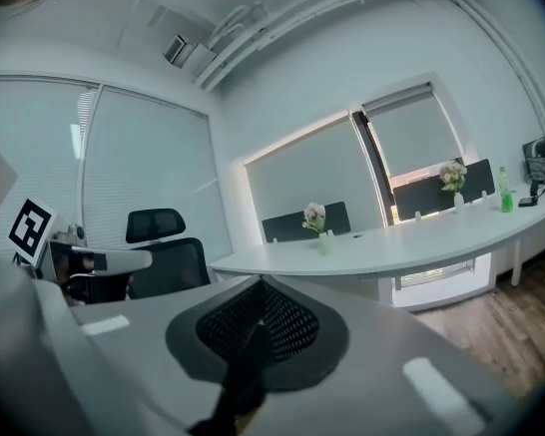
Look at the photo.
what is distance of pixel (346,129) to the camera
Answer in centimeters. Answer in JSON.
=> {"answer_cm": 107.9}
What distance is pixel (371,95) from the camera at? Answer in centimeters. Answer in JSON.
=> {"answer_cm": 84.5}
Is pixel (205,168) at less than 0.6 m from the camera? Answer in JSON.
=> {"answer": false}
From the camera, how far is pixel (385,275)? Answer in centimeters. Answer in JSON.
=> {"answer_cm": 49.3}
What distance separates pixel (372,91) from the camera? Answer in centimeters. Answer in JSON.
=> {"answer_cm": 80.2}
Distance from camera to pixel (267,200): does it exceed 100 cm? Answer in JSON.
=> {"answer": true}
